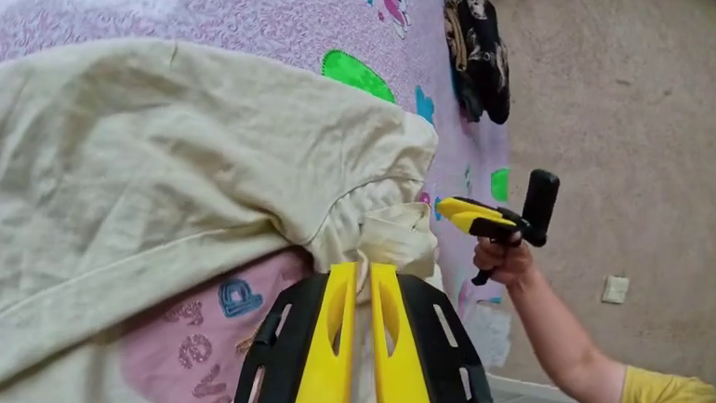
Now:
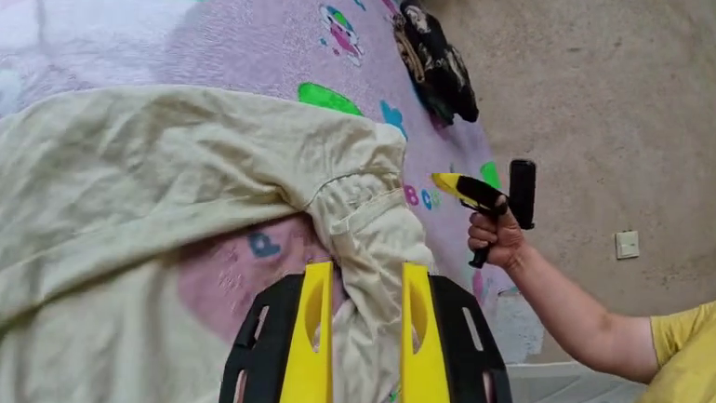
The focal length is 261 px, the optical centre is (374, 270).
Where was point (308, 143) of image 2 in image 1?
[322, 140]
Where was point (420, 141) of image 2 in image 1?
[445, 136]
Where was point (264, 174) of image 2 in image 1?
[250, 194]
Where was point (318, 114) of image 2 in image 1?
[344, 97]
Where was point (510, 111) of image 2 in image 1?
[539, 123]
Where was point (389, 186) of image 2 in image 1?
[406, 197]
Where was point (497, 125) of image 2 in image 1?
[523, 133]
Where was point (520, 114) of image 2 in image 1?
[549, 129]
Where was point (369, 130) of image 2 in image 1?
[399, 123]
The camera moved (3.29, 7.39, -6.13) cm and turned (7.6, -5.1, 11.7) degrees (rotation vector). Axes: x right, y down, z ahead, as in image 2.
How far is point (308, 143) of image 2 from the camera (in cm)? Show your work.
Same point in image 1: (322, 140)
Lens distortion: too large to triangulate
Depth by eye ≈ 26.4 cm
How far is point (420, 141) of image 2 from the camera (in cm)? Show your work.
Same point in image 1: (445, 136)
Lens distortion: too large to triangulate
Depth by eye ≈ 59.5 cm
